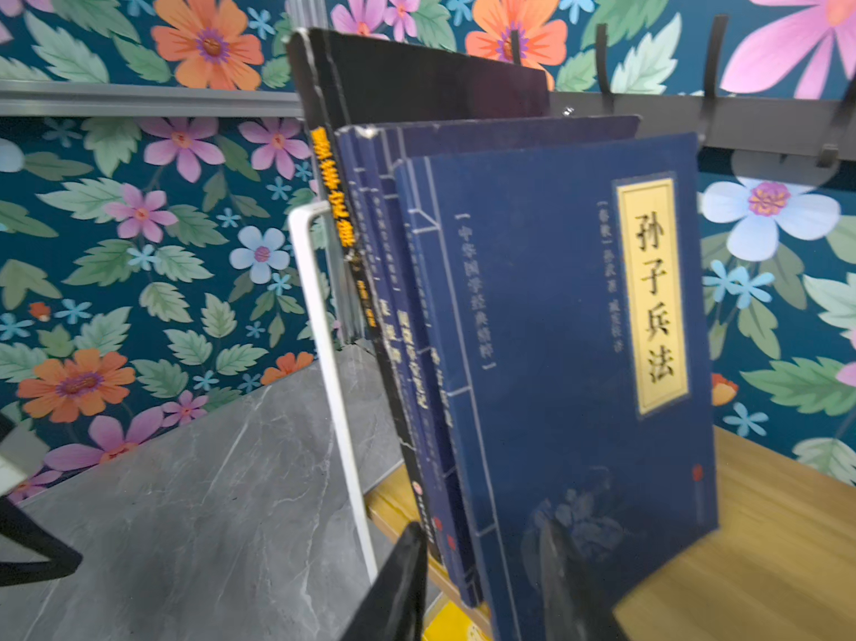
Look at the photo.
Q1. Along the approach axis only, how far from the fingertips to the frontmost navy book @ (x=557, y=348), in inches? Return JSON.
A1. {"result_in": 2.5}

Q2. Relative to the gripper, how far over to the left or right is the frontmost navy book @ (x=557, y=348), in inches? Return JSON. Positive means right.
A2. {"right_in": 1.2}

